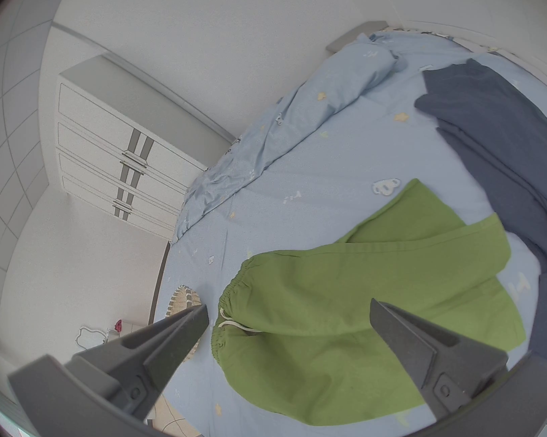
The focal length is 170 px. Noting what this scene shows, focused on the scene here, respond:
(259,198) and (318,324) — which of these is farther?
(259,198)

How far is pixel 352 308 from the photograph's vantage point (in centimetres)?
20.7

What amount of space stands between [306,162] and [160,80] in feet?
5.29

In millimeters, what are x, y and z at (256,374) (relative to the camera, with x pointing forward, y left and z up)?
(220, 31, -246)

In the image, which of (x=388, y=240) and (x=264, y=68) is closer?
(x=388, y=240)

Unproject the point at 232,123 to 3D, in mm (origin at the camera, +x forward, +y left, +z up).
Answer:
(1513, 393, 892)

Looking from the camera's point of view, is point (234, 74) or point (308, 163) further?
point (234, 74)

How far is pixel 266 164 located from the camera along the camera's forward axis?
2.023 ft

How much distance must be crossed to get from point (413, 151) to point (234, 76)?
1480 mm

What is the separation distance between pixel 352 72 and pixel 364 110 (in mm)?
155

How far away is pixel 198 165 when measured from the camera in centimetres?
130.3

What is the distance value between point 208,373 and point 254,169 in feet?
2.26

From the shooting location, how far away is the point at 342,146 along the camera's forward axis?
1.299 feet

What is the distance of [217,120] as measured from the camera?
58.31 inches

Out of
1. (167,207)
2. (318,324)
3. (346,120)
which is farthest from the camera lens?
(167,207)

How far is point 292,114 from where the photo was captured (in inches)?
21.94

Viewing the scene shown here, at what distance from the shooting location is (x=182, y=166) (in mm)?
1295

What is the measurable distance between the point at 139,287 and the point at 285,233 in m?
3.15

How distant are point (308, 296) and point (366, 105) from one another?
1.638ft

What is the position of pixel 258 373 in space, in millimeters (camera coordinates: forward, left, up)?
(220, 28, -245)

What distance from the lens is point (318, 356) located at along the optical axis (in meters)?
0.22

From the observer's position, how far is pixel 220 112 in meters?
1.42

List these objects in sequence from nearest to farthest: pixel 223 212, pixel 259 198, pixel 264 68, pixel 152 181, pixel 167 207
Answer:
pixel 259 198 → pixel 223 212 → pixel 264 68 → pixel 152 181 → pixel 167 207
